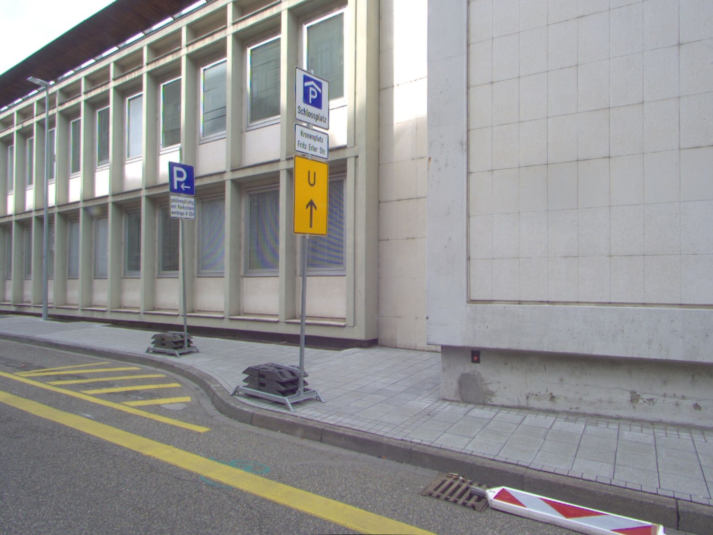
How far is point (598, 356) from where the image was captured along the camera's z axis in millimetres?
4546

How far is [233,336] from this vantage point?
11.5m

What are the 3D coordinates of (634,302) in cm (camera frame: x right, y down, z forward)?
(288, 34, 447)

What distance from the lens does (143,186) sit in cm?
1386

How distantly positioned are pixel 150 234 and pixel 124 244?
183 centimetres

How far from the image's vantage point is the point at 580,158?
4.75 meters

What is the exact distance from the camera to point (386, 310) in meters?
9.42

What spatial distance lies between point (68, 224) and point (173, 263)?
6.09 m

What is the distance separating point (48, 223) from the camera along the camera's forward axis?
16.9 meters

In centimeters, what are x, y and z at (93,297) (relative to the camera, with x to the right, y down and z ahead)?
(-951, 106, 1599)

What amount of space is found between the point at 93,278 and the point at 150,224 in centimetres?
416

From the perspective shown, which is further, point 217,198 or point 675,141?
point 217,198

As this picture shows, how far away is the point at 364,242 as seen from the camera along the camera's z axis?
9.19 m

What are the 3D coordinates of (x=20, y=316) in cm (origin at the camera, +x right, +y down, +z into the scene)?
(-1318, 184, 1736)

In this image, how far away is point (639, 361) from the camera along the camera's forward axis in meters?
4.42

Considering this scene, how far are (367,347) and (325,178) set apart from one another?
186 inches

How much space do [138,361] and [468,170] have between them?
292 inches

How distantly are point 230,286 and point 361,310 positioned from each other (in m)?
4.13

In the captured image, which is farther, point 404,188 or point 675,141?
point 404,188

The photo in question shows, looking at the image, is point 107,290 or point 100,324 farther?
point 107,290

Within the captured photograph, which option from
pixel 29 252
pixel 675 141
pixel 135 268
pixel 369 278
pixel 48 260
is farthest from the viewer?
pixel 29 252

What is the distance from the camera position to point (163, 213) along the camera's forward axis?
45.4ft

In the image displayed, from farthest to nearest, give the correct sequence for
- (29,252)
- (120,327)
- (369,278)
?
(29,252) → (120,327) → (369,278)
